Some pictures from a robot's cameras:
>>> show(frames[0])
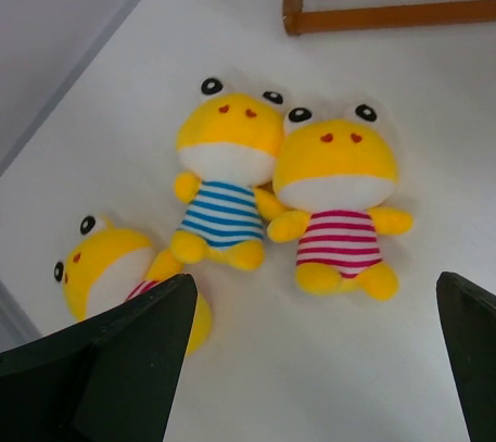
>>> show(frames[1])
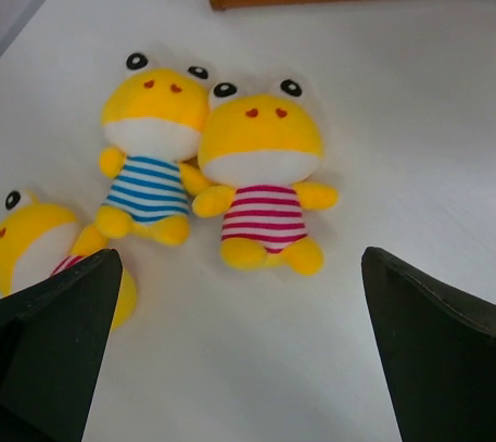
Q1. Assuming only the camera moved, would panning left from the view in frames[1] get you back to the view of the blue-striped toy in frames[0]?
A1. Yes

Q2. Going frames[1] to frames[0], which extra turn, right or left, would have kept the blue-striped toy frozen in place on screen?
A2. Right

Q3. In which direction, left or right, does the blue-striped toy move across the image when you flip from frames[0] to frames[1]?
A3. Left

